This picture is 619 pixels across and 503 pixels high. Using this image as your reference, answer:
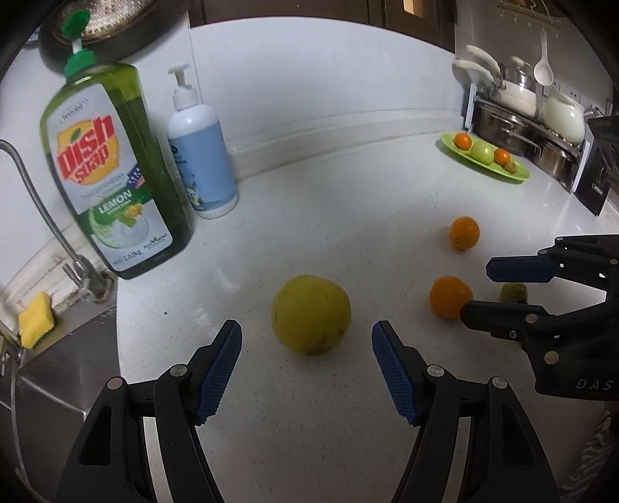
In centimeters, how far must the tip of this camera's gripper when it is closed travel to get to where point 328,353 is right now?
3.8

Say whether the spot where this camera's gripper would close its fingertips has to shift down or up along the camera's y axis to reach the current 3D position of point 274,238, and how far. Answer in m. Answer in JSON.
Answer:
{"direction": "up", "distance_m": 0.060}

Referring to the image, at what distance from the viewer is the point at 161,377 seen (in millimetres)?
67

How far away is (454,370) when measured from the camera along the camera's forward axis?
0.428 feet

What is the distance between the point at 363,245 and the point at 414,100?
0.452 metres

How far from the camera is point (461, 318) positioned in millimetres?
118

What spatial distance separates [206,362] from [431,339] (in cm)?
14.8

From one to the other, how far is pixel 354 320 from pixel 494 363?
12.0 centimetres

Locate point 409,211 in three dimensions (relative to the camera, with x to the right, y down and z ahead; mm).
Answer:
(118, -60, 254)

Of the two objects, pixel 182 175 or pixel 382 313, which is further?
pixel 182 175

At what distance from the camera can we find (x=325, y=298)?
13.0 cm

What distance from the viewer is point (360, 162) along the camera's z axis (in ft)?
1.141

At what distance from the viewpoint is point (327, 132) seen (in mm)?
358

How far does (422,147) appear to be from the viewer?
40.1 cm

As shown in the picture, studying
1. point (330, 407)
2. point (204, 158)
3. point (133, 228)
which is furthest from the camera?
point (204, 158)

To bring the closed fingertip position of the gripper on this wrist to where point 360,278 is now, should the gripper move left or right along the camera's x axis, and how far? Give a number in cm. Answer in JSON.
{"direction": "right", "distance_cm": 4.5}

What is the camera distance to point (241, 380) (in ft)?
0.468

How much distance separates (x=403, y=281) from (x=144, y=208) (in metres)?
0.240

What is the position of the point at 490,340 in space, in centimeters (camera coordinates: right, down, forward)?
(14.5, 6.1, 13.9)

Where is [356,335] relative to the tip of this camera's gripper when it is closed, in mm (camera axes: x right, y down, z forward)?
(35, 16, 30)

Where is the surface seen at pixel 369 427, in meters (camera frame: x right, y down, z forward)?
(0.038, 0.099, 0.115)

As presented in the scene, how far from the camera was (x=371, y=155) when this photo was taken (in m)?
0.368

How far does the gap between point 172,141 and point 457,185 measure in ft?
1.245

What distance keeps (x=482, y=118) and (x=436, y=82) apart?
0.202m

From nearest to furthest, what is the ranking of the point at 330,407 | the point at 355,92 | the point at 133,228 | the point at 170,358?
the point at 330,407
the point at 170,358
the point at 133,228
the point at 355,92

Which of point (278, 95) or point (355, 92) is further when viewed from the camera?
point (355, 92)

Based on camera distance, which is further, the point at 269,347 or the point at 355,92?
the point at 355,92
